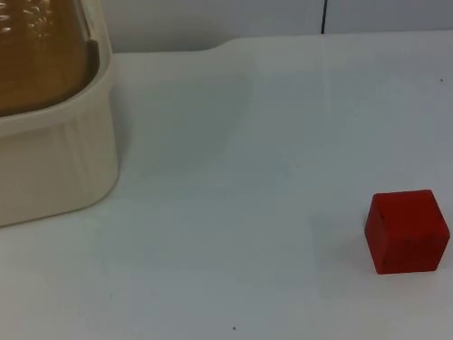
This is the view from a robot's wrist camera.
- Is the red block's width under 0.14 m?
- Yes
- distance camera the red block
- Around 0.451 m
